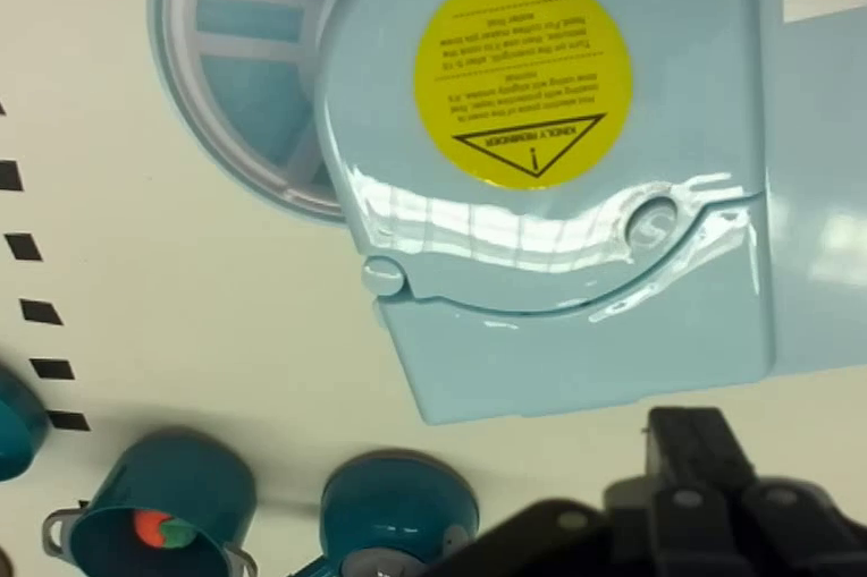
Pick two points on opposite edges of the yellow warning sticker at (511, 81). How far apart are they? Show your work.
Real span ≈ 6.4 cm
Endpoints: (413, 81), (631, 81)
Span in the image = 631 - 413 = 218 px
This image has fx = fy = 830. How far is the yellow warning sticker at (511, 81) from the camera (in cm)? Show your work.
Distance = focal length * real span / span in the image = 830 * 6.4 / 218 = 24.4 cm
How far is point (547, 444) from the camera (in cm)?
61.7
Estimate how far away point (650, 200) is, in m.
0.27
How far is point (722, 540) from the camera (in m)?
0.12
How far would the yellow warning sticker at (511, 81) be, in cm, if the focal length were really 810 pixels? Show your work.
Distance = focal length * real span / span in the image = 810 * 6.4 / 218 = 23.8 cm
